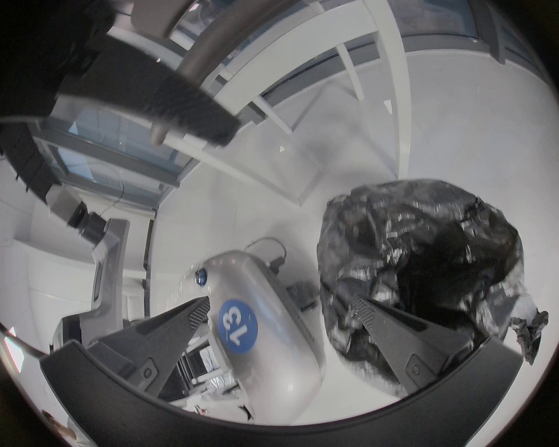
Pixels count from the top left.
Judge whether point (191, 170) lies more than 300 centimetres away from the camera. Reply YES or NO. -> NO
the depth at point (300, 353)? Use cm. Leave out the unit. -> 17.9
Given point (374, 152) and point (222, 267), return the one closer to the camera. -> point (222, 267)
